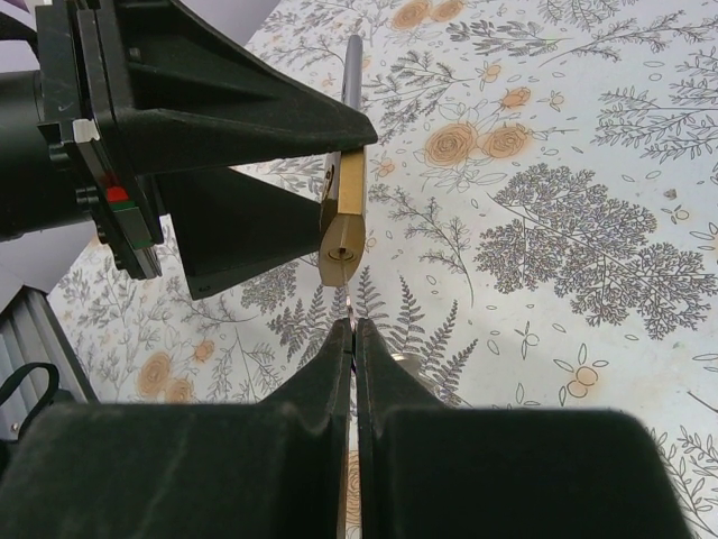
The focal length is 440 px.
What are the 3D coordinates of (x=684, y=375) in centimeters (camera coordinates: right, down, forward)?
(14.7, 4.6, 19.6)

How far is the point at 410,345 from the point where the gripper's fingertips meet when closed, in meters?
0.13

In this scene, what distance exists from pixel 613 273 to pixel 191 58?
220 millimetres

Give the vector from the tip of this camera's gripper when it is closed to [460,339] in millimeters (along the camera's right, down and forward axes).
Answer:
(60, 18, 105)

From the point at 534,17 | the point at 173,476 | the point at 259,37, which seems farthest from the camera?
the point at 259,37

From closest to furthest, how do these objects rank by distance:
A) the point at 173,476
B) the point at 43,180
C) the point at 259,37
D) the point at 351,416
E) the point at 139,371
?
the point at 173,476
the point at 351,416
the point at 43,180
the point at 139,371
the point at 259,37

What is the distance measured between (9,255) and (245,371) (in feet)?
1.34

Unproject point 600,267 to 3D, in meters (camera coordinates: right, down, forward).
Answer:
(0.129, -0.004, 0.234)

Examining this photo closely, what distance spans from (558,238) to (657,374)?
0.287 feet

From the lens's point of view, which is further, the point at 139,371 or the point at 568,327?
the point at 139,371

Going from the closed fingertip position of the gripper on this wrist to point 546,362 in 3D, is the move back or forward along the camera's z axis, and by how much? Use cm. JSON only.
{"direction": "forward", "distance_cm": 7.7}

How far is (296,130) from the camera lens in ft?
0.47

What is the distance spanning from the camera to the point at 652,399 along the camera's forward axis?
0.20 meters

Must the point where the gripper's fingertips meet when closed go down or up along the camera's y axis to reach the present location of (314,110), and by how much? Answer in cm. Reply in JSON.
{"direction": "up", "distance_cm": 7.6}

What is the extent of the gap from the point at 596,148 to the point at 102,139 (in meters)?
0.26

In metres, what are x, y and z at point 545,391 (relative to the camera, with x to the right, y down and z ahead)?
(0.094, 0.059, 0.221)

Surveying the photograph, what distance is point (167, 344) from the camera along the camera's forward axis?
0.38 metres

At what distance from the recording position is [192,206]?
0.20m

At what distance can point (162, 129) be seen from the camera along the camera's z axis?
0.12m

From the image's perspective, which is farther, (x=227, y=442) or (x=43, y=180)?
(x=43, y=180)

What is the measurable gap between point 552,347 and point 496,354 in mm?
29

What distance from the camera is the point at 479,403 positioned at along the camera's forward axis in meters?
0.23

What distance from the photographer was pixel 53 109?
127 millimetres

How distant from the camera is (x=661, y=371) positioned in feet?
0.66

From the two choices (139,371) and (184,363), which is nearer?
(184,363)

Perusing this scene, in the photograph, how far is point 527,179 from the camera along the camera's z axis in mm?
279

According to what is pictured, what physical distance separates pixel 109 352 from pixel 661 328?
0.44 m
